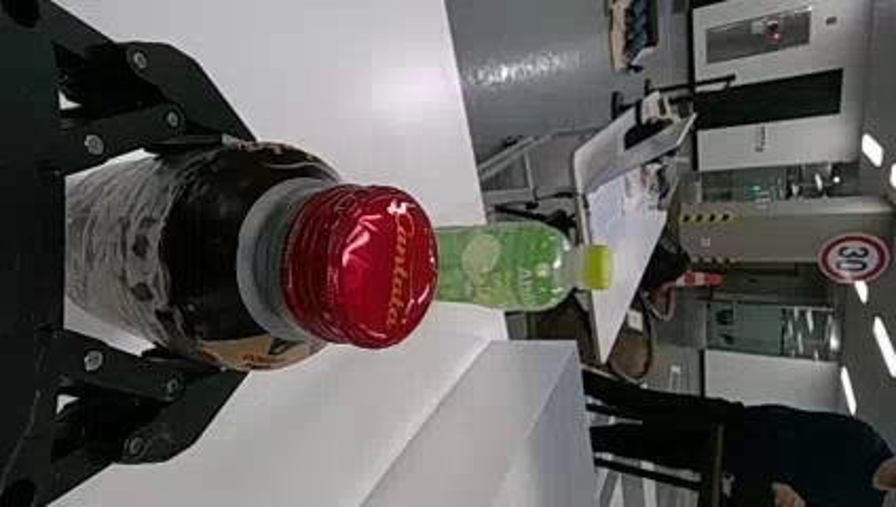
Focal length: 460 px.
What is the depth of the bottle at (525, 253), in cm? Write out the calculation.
Actual size ≈ 6.0 cm
Edges: (525, 222), (525, 309)
Apparent size = 309 − 222 = 87 px
Depth = focal length × actual size ÷ apparent size = 460 × 6.0 ÷ 87 = 31.7 cm
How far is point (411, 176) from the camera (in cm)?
36.4
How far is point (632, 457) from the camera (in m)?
2.16
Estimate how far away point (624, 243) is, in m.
1.43
